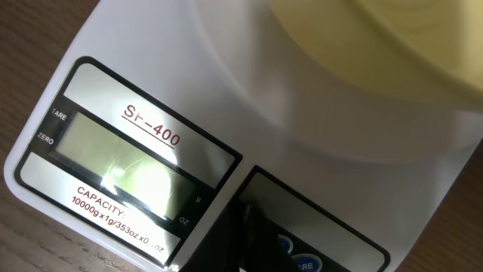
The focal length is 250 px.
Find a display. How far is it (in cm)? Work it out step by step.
Pixel: (129, 163)
Edges: (62, 134), (181, 207)
Size in the image = √((181 − 62)² + (207 − 134)²) = 140 px
Actual size ≈ 5.1 cm
Distance from the camera = focal length × actual size ÷ size in the image = 250 × 5.1 ÷ 140 = 9.1 cm
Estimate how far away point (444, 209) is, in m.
0.12
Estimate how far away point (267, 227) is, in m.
0.07
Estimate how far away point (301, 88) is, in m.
0.08
